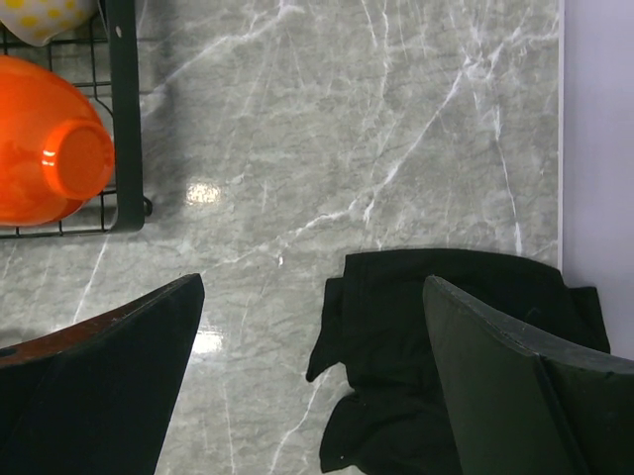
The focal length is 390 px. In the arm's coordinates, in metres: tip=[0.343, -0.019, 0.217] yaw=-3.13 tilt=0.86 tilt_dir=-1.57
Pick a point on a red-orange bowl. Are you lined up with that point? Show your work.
Red-orange bowl: at (49, 158)
Where the gripper would land if lowered straight down: (317, 251)
Offset right in the image ~ -0.158 m
Offset up in the image ~ 0.062 m
Image right, in the arm's axes = (cos(yaw), sin(yaw)) = (cos(-3.13), sin(-3.13)) = (-1.000, -0.012)
Image up, in the arm's axes = (-sin(yaw), cos(yaw)) = (0.012, -1.000)
Move = offset right * image right + offset up * image up = -0.158 * (-1.000, -0.012) + 0.062 * (0.012, -1.000) = (0.159, -0.060) m
Target = tip + move = (0.343, -0.019) + (0.159, -0.060) = (0.502, -0.079) m
Length of the move = sqrt(0.159**2 + (-0.060)**2) = 0.170 m
Lined up (within 0.02 m)? 0.170 >= 0.02, so no
